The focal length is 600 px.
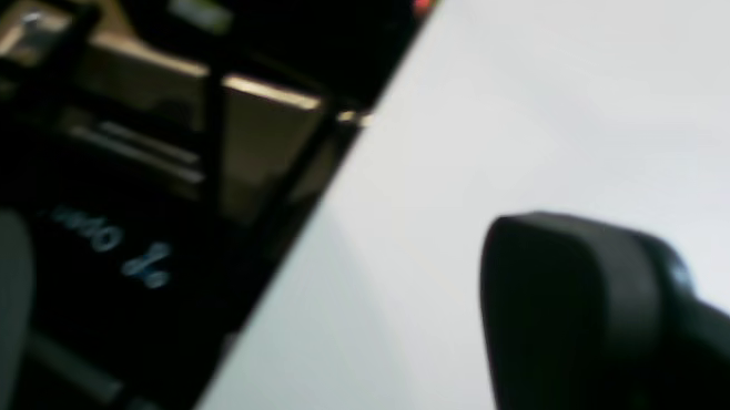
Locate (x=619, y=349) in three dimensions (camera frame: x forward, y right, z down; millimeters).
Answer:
(69, 27, 16)

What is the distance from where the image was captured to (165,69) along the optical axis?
1.004 meters

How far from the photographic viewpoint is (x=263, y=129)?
91.6 cm

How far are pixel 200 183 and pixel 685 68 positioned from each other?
0.548 meters

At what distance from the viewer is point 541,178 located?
0.308 m

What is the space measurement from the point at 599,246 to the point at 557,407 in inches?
0.80

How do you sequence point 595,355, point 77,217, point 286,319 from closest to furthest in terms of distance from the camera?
point 595,355 → point 286,319 → point 77,217

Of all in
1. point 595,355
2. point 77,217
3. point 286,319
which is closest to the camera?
point 595,355

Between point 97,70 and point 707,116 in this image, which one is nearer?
point 707,116

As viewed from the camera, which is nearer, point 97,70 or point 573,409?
point 573,409

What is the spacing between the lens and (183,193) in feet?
2.788

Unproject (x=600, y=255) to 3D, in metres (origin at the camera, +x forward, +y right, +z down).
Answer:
(0.071, 0.025, 0.006)

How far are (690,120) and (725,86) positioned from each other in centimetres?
2.7

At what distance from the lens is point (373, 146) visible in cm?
32.9

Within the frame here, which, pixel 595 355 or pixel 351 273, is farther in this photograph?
pixel 351 273

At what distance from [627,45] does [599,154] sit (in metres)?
0.073

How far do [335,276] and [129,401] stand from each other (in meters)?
0.518

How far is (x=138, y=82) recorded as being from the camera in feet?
3.268

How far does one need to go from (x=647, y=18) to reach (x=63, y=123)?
88.4cm

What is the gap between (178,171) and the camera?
876 mm

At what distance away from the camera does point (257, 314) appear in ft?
0.911

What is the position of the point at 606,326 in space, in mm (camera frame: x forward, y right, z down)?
(69, 26, 13)

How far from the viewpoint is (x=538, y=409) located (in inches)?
3.12
